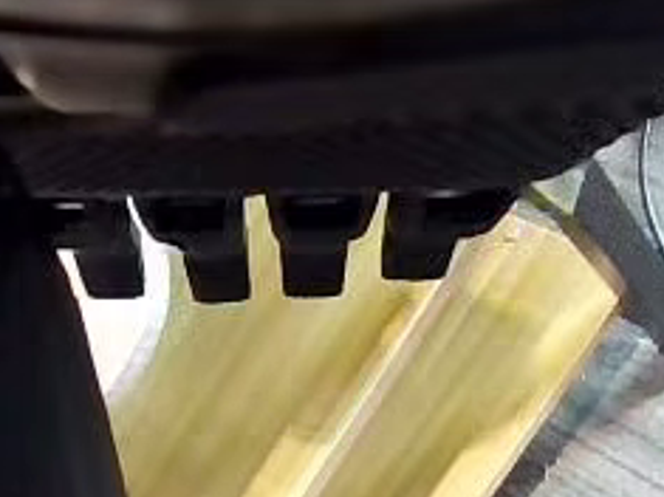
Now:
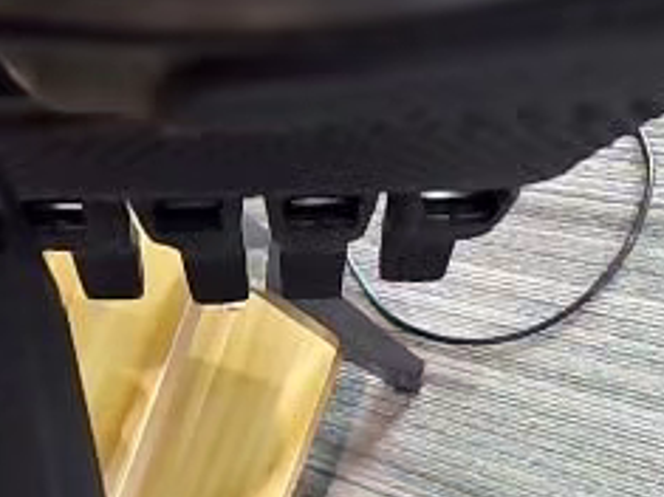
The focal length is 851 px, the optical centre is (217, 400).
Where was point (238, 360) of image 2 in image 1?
[508, 286]
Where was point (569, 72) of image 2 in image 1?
on the gripper
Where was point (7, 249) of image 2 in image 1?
on the gripper
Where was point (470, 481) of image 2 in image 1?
out of view
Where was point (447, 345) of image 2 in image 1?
out of view
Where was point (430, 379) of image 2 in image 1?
out of view
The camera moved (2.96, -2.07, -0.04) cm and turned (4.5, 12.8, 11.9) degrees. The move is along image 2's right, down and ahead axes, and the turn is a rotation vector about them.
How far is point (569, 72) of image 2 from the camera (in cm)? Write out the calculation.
In image 1: it moves with the camera, so can't triangulate
Estimated depth: about 5.6 cm
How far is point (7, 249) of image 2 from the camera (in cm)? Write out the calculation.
In image 1: it moves with the camera, so can't triangulate
Estimated depth: about 6.2 cm
